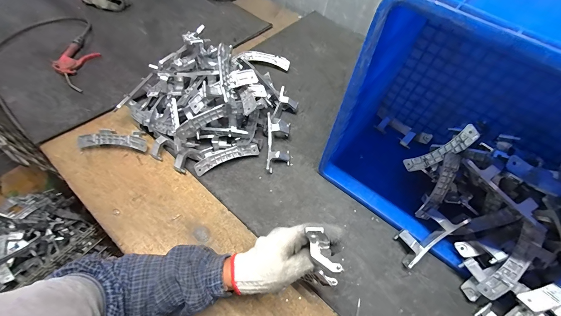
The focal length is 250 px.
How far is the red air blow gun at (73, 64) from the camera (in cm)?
73.8
